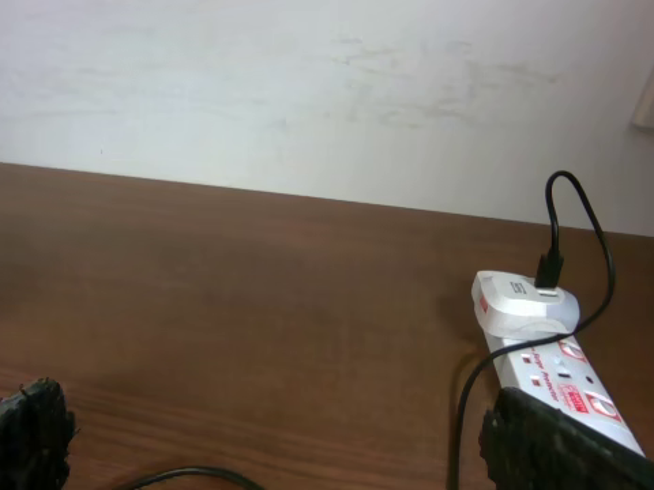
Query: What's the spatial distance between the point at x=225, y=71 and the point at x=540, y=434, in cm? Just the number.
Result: 56.3
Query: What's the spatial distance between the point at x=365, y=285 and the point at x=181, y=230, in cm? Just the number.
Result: 22.5
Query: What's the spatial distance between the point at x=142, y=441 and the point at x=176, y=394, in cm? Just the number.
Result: 4.1
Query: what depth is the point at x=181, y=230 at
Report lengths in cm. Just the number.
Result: 50.9
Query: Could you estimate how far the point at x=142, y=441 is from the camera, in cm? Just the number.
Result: 26.5
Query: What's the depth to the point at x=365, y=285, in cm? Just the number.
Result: 44.8
